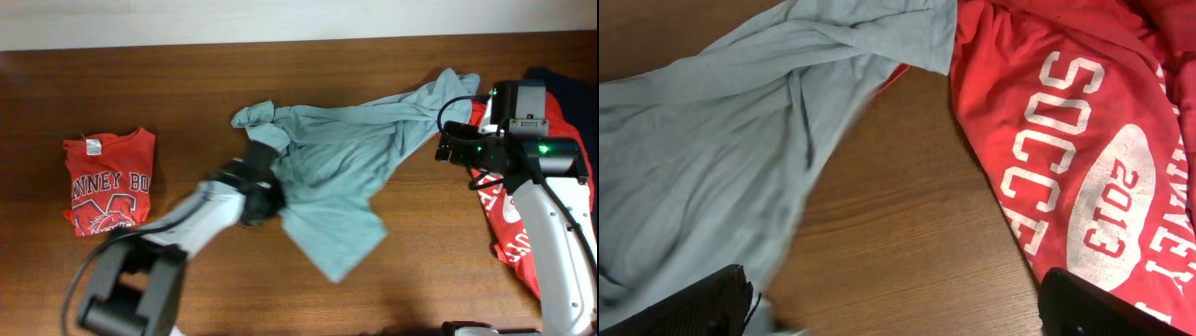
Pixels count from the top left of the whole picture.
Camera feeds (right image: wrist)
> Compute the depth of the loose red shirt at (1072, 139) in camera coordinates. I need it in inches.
about 10.5 in
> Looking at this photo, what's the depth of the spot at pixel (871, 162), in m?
about 0.312 m
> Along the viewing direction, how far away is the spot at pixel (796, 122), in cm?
about 31.8 cm
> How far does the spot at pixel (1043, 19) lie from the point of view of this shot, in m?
about 0.275 m
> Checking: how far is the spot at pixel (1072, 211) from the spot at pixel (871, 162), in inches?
about 7.2 in
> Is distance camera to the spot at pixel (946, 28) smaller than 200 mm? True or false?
false
